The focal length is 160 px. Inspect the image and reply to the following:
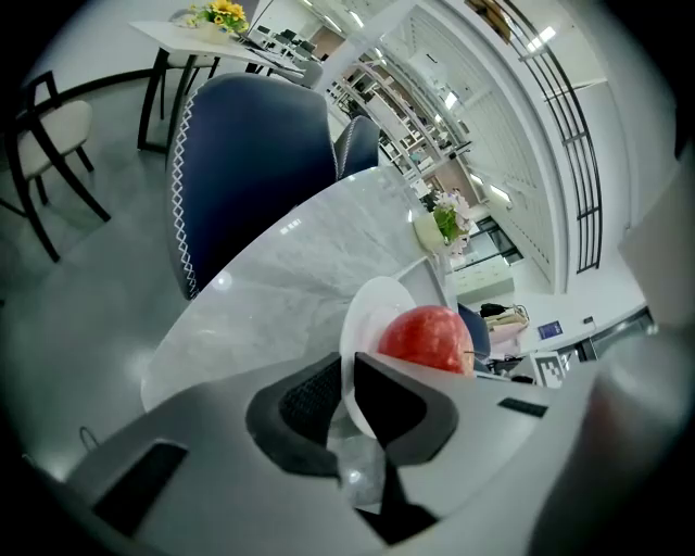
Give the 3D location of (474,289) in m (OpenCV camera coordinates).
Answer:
(2.927, 0.311, 3.236)

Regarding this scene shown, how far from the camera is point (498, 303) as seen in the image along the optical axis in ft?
9.606

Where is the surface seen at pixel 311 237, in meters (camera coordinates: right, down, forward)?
(-0.045, -0.048, 0.199)

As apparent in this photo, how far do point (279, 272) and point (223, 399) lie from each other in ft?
0.389

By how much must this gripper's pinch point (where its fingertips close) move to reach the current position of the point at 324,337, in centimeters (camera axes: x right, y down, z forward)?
(-3.2, 1.1, 5.4)

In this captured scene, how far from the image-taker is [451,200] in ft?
1.455

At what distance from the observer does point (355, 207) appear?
0.302 metres

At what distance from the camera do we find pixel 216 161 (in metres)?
0.128

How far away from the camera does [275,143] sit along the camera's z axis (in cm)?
19.7

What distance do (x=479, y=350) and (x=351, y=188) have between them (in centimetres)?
99.1

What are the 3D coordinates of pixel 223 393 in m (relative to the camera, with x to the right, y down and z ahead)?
(-0.090, 0.086, 0.087)

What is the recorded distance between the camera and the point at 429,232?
50.0 cm

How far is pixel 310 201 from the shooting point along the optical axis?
0.718 feet

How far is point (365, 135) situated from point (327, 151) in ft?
0.901

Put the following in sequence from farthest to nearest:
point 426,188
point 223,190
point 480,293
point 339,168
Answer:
1. point 426,188
2. point 480,293
3. point 339,168
4. point 223,190

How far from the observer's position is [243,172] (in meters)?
0.176

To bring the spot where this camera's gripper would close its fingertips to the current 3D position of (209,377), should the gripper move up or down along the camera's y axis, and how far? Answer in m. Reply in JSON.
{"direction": "down", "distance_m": 0.019}

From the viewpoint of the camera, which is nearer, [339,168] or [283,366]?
[283,366]

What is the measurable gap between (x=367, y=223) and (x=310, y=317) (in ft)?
0.740

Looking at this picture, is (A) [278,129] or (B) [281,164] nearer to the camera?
(A) [278,129]

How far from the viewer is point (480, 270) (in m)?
3.385

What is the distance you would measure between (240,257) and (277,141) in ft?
0.661

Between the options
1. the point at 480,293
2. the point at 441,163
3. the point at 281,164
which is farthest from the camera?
the point at 480,293

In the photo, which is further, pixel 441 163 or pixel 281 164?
pixel 441 163

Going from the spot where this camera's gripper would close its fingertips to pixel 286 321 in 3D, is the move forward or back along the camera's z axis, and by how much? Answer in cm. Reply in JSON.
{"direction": "forward", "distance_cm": 3.2}

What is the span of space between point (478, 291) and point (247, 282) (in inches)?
172.86

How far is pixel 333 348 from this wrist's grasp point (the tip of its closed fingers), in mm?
66
